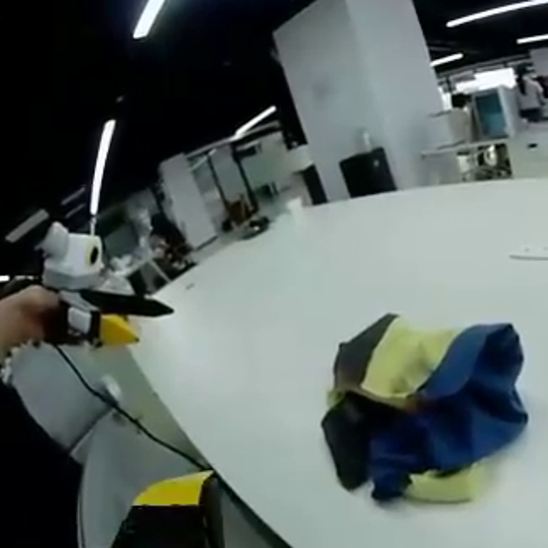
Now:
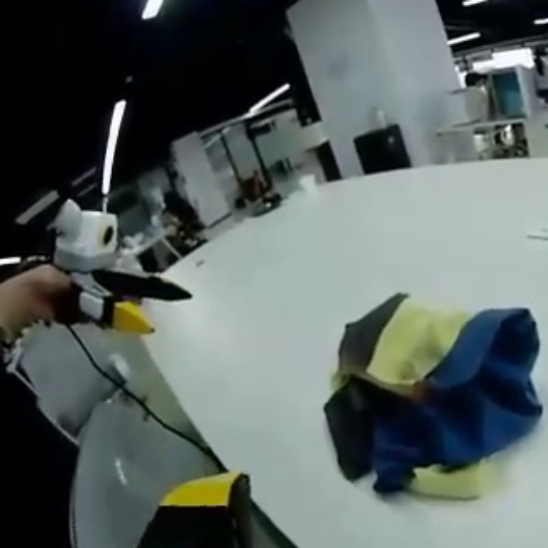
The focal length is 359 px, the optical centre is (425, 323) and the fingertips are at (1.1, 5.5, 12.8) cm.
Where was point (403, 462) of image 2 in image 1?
[399, 469]
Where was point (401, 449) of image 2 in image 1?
[397, 457]
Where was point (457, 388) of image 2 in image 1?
[446, 399]
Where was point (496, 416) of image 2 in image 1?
[484, 424]
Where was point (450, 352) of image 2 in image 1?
[439, 366]
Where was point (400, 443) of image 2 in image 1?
[395, 452]
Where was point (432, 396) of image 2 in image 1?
[423, 407]
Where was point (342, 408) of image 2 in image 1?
[339, 422]
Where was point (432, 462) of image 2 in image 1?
[426, 468]
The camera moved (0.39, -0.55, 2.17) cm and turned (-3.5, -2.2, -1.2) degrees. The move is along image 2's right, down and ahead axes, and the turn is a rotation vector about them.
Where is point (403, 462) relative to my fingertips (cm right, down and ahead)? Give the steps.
Match in image 1: (399, 469)
Lens distortion: too large to triangulate
Depth ≈ 27.7 cm
Right of the camera ≈ -1.8 cm
Down from the camera ≈ 11.4 cm
From the fingertips = (right, down, depth) - fingertips = (-1.8, 11.4, 27.7) - (1.1, 5.5, 12.8) = (-2.9, 5.9, 14.9) cm
Between the fingers? no
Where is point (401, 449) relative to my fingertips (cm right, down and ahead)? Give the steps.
Match in image 1: (397, 457)
Lens distortion: too large to triangulate
Depth ≈ 28.2 cm
Right of the camera ≈ -2.0 cm
Down from the camera ≈ 10.4 cm
From the fingertips = (right, down, depth) - fingertips = (-2.0, 10.4, 28.2) - (1.1, 5.5, 12.8) = (-3.1, 4.9, 15.4) cm
Between the fingers? no
